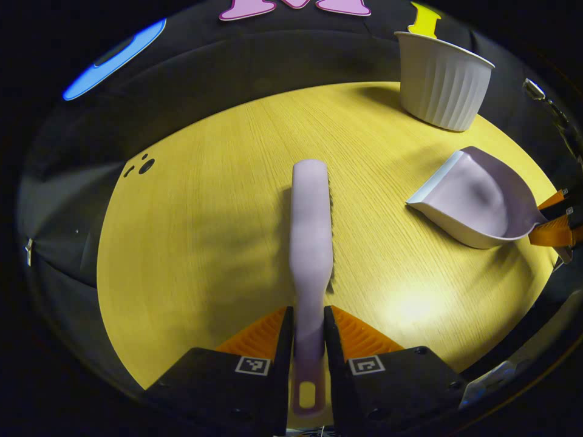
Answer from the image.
Seen from the camera, the pale lilac plastic broom at [310, 224] lies at a depth of 12.9 cm.
The spot at [237, 114] appears at a camera distance of 35.6 cm.
The spot at [299, 130] appears at a camera distance of 27.7 cm.
Out of the spot at [299, 229] and the spot at [208, 225], closest to the camera is the spot at [299, 229].
